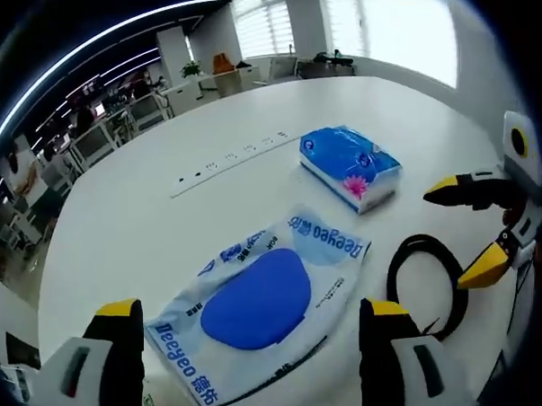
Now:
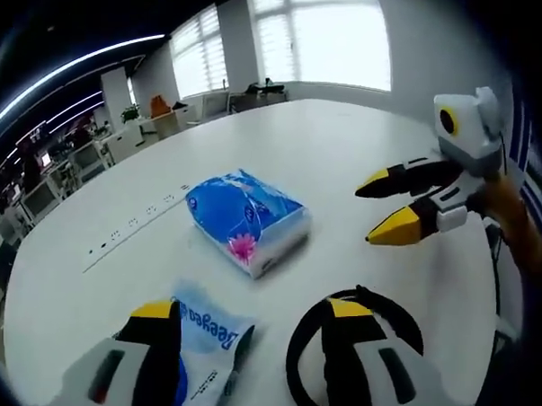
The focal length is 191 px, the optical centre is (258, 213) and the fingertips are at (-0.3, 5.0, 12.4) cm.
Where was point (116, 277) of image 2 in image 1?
[218, 202]
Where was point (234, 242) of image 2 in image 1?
[348, 181]
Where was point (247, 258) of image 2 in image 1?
[360, 194]
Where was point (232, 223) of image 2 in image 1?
[345, 165]
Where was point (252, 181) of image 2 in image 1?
[360, 136]
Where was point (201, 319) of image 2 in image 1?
[329, 234]
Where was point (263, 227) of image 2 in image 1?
[377, 171]
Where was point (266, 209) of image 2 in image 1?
[377, 159]
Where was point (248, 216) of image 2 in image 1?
[363, 162]
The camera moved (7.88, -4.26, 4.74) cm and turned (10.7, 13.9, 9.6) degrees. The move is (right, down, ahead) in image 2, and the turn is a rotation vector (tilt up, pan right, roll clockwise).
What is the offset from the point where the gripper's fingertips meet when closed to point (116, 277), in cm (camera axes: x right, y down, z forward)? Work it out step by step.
In image 1: (218, 202)
Lens distortion: too large to triangulate
Depth by eye: about 20.1 cm
Right of the camera: about -19.8 cm
Down from the camera: about 8.8 cm
Offset = (right, down, depth) - fingertips = (-19.8, 8.8, 20.1) - (-0.3, 5.0, 12.4) = (-19.5, 3.8, 7.7) cm
Between the fingers? no
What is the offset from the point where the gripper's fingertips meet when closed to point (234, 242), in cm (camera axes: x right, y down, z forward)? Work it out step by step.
In image 1: (348, 181)
Lens distortion: too large to triangulate
Depth by eye: about 19.4 cm
Right of the camera = (x - centre x) * depth / focal length = (234 - 258) * 19.4 / 191 = -2.4 cm
Down from the camera = (y - centre y) * depth / focal length = (242 - 213) * 19.4 / 191 = 2.9 cm
Offset = (right, down, depth) - fingertips = (-2.4, 2.9, 19.4) - (-0.3, 5.0, 12.4) = (-2.1, -2.1, 7.0) cm
Between the fingers? no
